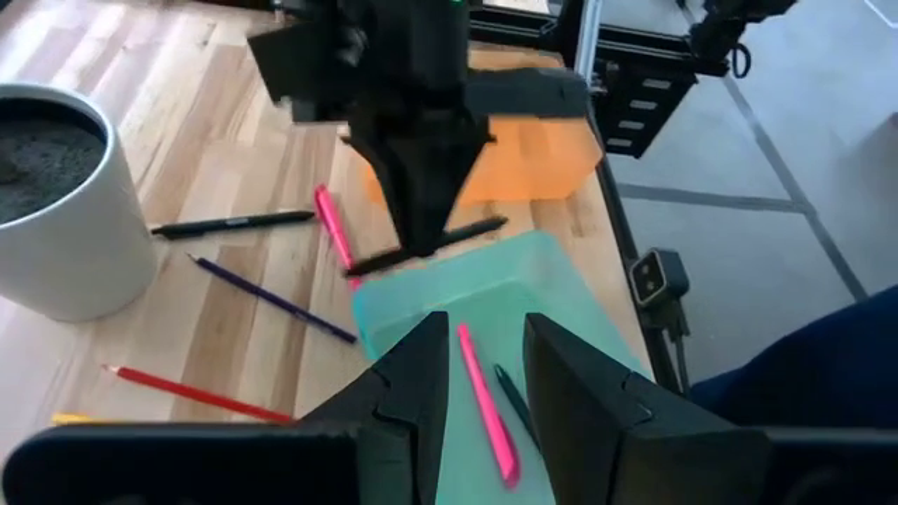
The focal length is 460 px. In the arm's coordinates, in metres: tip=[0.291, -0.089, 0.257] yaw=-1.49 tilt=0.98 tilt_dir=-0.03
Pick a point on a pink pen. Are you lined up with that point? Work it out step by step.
Pink pen: pixel (497, 432)
Going straight down, the gripper lands at: (405, 501)
Offset right in the image ≈ 0.069 m
Offset up in the image ≈ 0.050 m
Image right, in the arm's axes = (cos(yaw), sin(yaw)) = (cos(-1.49), sin(-1.49)) = (0.081, -0.997)
Image up, in the arm's axes = (-sin(yaw), cos(yaw)) = (0.997, 0.081)
Move = offset right × image right + offset up × image up = 0.069 × (0.081, -0.997) + 0.050 × (0.997, 0.081) = (0.055, -0.065) m
Target = tip + move = (0.291, -0.089) + (0.055, -0.065) = (0.346, -0.154) m
Distance to move = √(0.055² + (-0.065)²) = 0.085 m
Lined up (within 0.02 m)? 0.085 ≥ 0.02, so no
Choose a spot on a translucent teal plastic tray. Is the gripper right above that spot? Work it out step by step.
Translucent teal plastic tray: pixel (510, 279)
Going straight down, the gripper lands at: (405, 501)
Offset right in the image ≈ 0.091 m
Offset up in the image ≈ 0.198 m
Image right, in the arm's axes = (cos(yaw), sin(yaw)) = (cos(-1.49), sin(-1.49)) = (0.081, -0.997)
Image up, in the arm's axes = (-sin(yaw), cos(yaw)) = (0.997, 0.081)
Move = offset right × image right + offset up × image up = 0.091 × (0.081, -0.997) + 0.198 × (0.997, 0.081) = (0.205, -0.075) m
Target = tip + move = (0.291, -0.089) + (0.205, -0.075) = (0.496, -0.164) m
Distance to move = √(0.205² + (-0.075)²) = 0.218 m
Lined up (within 0.02 m)? 0.218 ≥ 0.02, so no
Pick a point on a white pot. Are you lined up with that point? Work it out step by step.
White pot: pixel (76, 247)
Going straight down, the gripper lands at: (405, 501)
Offset right in the image ≈ -0.229 m
Offset up in the image ≈ 0.126 m
Image right, in the arm's axes = (cos(yaw), sin(yaw)) = (cos(-1.49), sin(-1.49)) = (0.081, -0.997)
Image up, in the arm's axes = (-sin(yaw), cos(yaw)) = (0.997, 0.081)
Move = offset right × image right + offset up × image up = -0.229 × (0.081, -0.997) + 0.126 × (0.997, 0.081) = (0.107, 0.239) m
Target = tip + move = (0.291, -0.089) + (0.107, 0.239) = (0.398, 0.150) m
Distance to move = √(0.107² + 0.239²) = 0.262 m
Lined up (within 0.02 m)? 0.262 ≥ 0.02, so no
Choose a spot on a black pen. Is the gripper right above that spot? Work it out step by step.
Black pen: pixel (183, 230)
Going straight down, the gripper lands at: (405, 501)
Offset right in the image ≈ -0.219 m
Offset up in the image ≈ 0.214 m
Image right, in the arm's axes = (cos(yaw), sin(yaw)) = (cos(-1.49), sin(-1.49)) = (0.081, -0.997)
Image up, in the arm's axes = (-sin(yaw), cos(yaw)) = (0.997, 0.081)
Move = offset right × image right + offset up × image up = -0.219 × (0.081, -0.997) + 0.214 × (0.997, 0.081) = (0.196, 0.236) m
Target = tip + move = (0.291, -0.089) + (0.196, 0.236) = (0.487, 0.147) m
Distance to move = √(0.196² + 0.236²) = 0.307 m
Lined up (within 0.02 m)? 0.307 ≥ 0.02, so no
